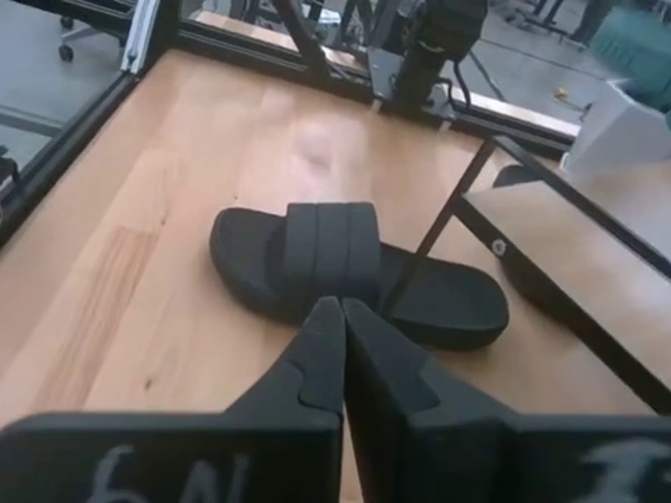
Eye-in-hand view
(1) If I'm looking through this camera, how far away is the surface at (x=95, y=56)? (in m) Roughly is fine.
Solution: 2.19 metres
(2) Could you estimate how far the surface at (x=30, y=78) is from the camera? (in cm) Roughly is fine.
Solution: 188 centimetres
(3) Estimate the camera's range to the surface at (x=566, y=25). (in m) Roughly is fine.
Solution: 4.71 metres
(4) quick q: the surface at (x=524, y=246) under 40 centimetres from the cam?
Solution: yes
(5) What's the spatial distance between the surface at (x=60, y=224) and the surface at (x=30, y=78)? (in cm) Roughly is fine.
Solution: 206 centimetres
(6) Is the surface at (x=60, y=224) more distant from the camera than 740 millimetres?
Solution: no
